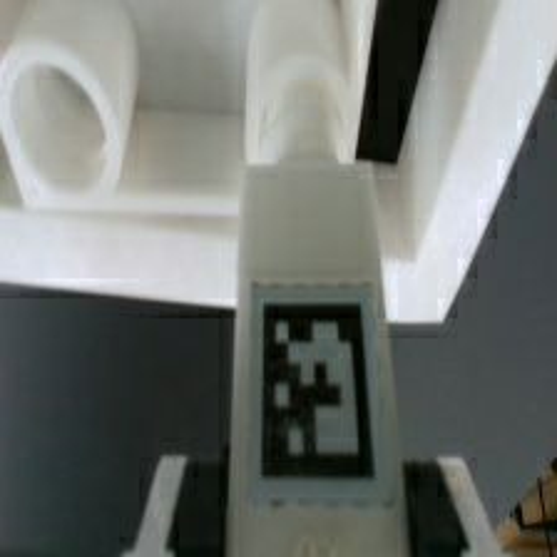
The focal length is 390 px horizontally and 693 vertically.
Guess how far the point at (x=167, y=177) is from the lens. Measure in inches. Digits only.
5.1

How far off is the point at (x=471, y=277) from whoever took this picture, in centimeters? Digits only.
18.7

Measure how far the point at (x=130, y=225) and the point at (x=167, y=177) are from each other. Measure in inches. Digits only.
0.6

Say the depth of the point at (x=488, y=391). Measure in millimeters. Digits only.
229

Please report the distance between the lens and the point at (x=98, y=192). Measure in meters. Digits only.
0.123

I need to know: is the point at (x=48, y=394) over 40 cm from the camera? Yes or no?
no

